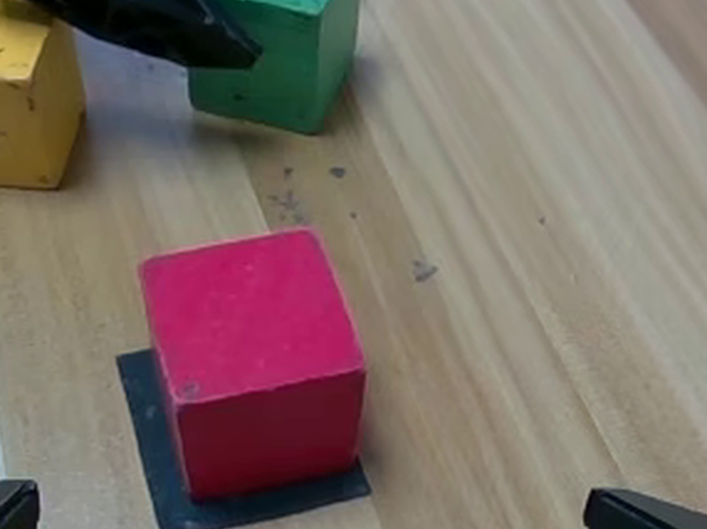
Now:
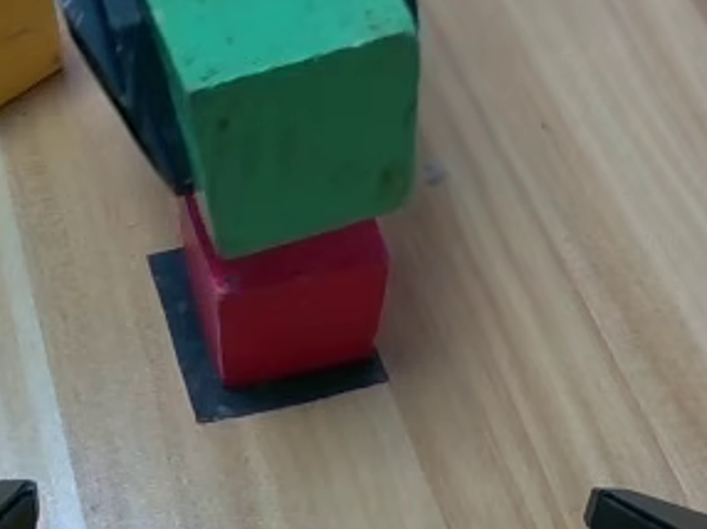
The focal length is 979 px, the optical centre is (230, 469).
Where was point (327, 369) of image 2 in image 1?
[305, 481]
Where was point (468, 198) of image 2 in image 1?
[460, 297]
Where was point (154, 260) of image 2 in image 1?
[123, 362]
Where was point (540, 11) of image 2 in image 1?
[537, 102]
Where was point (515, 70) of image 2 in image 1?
[511, 163]
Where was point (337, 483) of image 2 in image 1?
out of view
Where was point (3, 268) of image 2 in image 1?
out of view
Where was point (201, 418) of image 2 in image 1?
out of view
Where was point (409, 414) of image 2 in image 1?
out of view
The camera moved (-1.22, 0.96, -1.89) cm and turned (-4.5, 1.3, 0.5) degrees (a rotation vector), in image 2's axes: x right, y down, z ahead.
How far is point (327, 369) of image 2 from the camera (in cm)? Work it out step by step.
Match in image 1: (305, 481)
Lens distortion: small
Without the rotation = (305, 481) rotated by (4.5, -1.3, -0.5) degrees = (283, 403)
Shift in x = 283 - 327 = -44 px
Pixels from centre = 283 - 230 = 53 px
Depth = (focal length · move right - pixels from centre · move ahead) / shift = (979 · (-1.22) - 53 · (-1.89)) / (-44) = (-1194.38 - (-100.17)) / (-44) = -1094.21 / (-44) = 24.9 cm
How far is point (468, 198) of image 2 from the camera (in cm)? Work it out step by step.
Match in image 1: (460, 297)
Lens distortion: small
Without the rotation = (460, 297) rotated by (4.5, -1.3, -0.5) degrees = (439, 216)
Shift in x = 439 - 468 = -29 px
Pixels from centre = 439 - 230 = 209 px
Depth = (focal length · move right - pixels from centre · move ahead) / shift = (979 · (-1.22) - 209 · (-1.89)) / (-29) = (-1194.38 - (-395.01)) / (-29) = -799.37 / (-29) = 27.6 cm
